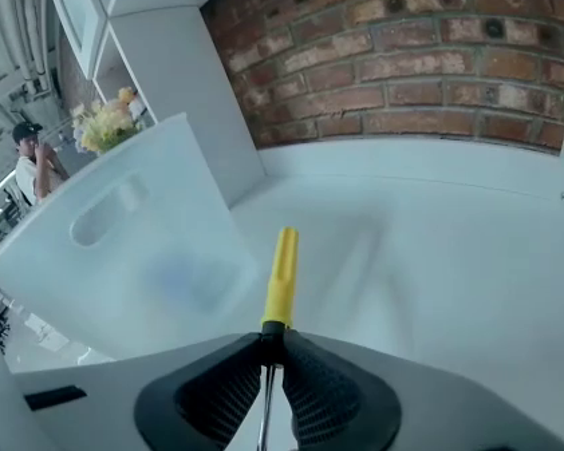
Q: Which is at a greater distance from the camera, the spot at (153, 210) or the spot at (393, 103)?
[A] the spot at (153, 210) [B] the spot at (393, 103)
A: [B]
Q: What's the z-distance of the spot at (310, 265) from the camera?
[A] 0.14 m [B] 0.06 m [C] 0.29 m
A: [C]
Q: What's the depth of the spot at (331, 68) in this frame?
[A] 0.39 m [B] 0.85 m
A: [A]
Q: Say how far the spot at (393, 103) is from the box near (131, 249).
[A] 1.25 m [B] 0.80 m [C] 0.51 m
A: [C]
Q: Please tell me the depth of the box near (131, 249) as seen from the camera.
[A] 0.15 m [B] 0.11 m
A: [A]
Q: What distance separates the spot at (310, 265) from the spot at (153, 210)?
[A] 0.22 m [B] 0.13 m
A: [A]
